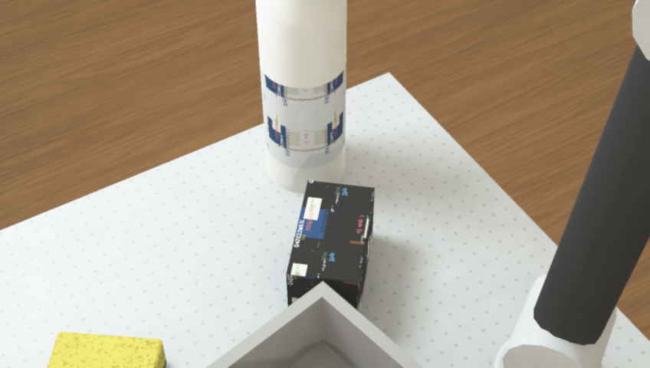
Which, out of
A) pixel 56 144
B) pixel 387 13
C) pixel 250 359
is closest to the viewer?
pixel 250 359

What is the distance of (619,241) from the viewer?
751 millimetres

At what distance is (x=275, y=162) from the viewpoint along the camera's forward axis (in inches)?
44.34

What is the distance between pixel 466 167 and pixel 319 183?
0.20 m

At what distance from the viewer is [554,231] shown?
1.95 metres

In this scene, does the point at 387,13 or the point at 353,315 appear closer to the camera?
the point at 353,315

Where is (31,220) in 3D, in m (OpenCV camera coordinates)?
(-0.316, 0.039, 1.118)

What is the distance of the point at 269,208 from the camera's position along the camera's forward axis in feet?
3.70

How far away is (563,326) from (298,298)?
0.884ft

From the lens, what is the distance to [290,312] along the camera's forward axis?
941mm

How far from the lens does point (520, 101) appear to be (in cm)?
218.8

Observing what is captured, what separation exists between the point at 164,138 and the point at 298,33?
1.18 m

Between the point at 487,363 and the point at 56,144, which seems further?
the point at 56,144

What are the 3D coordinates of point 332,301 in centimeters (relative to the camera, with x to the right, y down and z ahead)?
(0.7, 10.8, 94.9)

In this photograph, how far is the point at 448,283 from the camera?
1.06 m

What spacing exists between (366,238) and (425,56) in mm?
1342

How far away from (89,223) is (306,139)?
9.95 inches

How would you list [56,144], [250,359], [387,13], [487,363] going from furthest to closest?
[387,13] → [56,144] → [487,363] → [250,359]

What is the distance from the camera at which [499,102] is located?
2187mm

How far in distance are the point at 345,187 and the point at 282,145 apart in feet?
0.30

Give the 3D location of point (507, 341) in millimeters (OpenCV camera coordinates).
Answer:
(171, 147, 970)

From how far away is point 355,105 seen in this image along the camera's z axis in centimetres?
123.9
